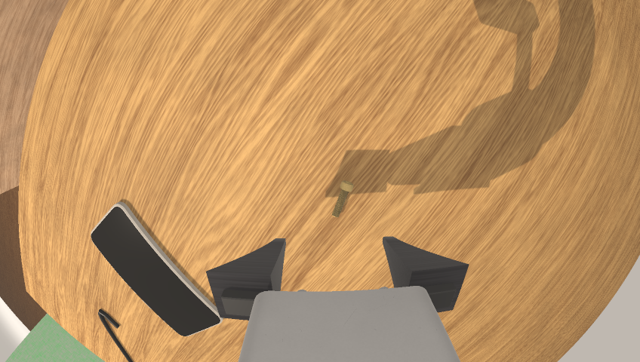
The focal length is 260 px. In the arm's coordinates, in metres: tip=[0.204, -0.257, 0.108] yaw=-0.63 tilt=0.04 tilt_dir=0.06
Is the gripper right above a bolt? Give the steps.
Bolt: pixel (342, 197)
Where the gripper would land: (329, 212)
Offset right in the image ≈ 0.009 m
Offset up in the image ≈ 0.014 m
Image right, in the arm's axes = (cos(yaw), sin(yaw)) = (cos(-0.63), sin(-0.63)) = (0.808, -0.589)
Image up, in the arm's axes = (-sin(yaw), cos(yaw)) = (0.589, 0.808)
Move = offset right × image right + offset up × image up = 0.009 × (0.808, -0.589) + 0.014 × (0.589, 0.808) = (0.016, 0.006) m
New position = tip + move = (0.204, -0.257) + (0.016, 0.006) = (0.220, -0.251) m
Length of the move = √(0.016² + 0.006²) = 0.017 m
Lined up (within 0.02 m)? 0.017 < 0.02, so yes
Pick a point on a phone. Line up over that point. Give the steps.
Phone: pixel (152, 273)
Where the gripper would land: (329, 212)
Offset right in the image ≈ -0.169 m
Offset up in the image ≈ -0.062 m
Image right, in the arm's axes = (cos(yaw), sin(yaw)) = (cos(-0.63), sin(-0.63)) = (0.808, -0.589)
Image up, in the arm's axes = (-sin(yaw), cos(yaw)) = (0.589, 0.808)
Move = offset right × image right + offset up × image up = -0.169 × (0.808, -0.589) + (-0.062) × (0.589, 0.808) = (-0.173, 0.049) m
New position = tip + move = (0.204, -0.257) + (-0.173, 0.049) = (0.031, -0.208) m
Length of the move = √((-0.173)² + 0.049²) = 0.180 m
Lined up before moving (within 0.02 m)? 0.180 ≥ 0.02, so no
